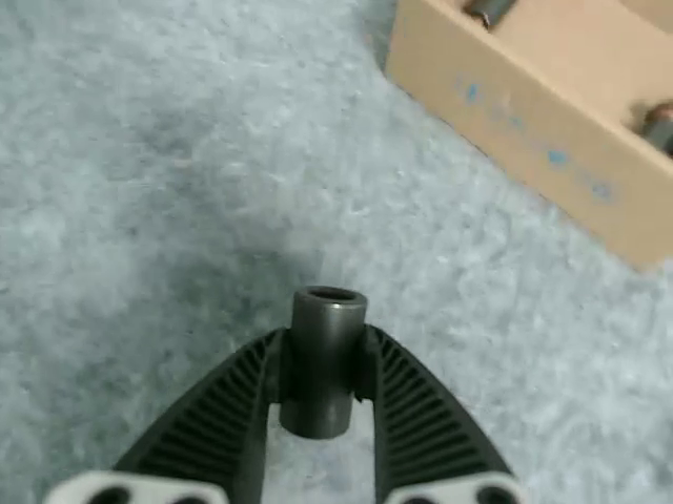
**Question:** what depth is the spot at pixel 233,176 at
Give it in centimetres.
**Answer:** ~20 cm

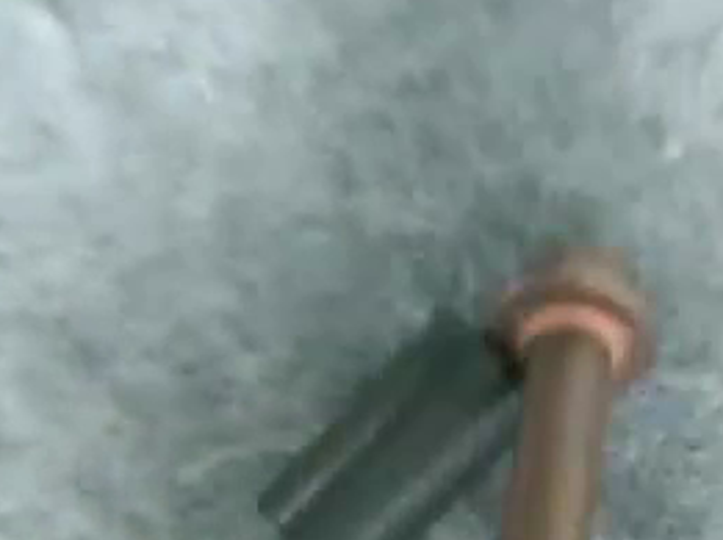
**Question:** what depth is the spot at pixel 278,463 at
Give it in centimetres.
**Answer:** ~17 cm

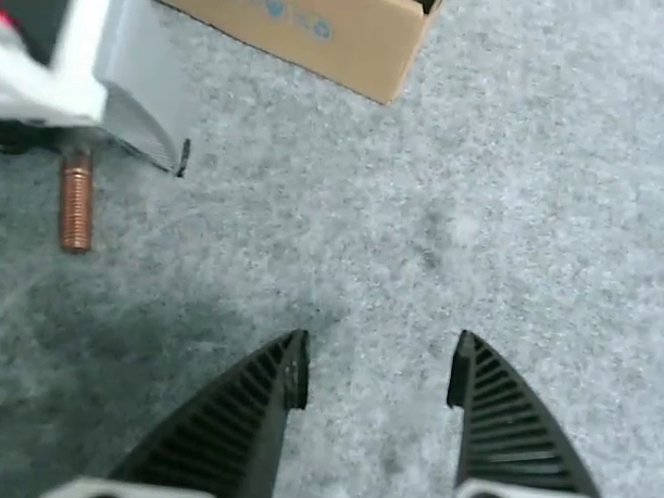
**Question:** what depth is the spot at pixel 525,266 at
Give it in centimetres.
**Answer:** ~20 cm

